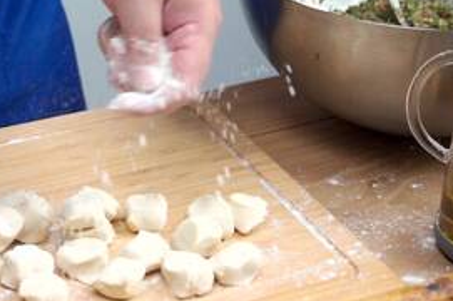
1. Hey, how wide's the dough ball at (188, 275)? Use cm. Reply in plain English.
Side to side, the width of the dough ball at (188, 275) is about 2.8 cm.
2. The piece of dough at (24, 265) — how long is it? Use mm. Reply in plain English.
Taking its longest dimension, the piece of dough at (24, 265) measures about 33 mm.
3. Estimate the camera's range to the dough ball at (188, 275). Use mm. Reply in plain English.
Looking through the camera, the dough ball at (188, 275) is about 956 mm away.
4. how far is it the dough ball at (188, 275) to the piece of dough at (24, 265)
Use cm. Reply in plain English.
The actual distance between the dough ball at (188, 275) and the piece of dough at (24, 265) is close to 10.1 cm.
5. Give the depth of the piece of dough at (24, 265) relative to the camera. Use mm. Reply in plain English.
Seen from the camera, the piece of dough at (24, 265) lies at a depth of 968 mm.
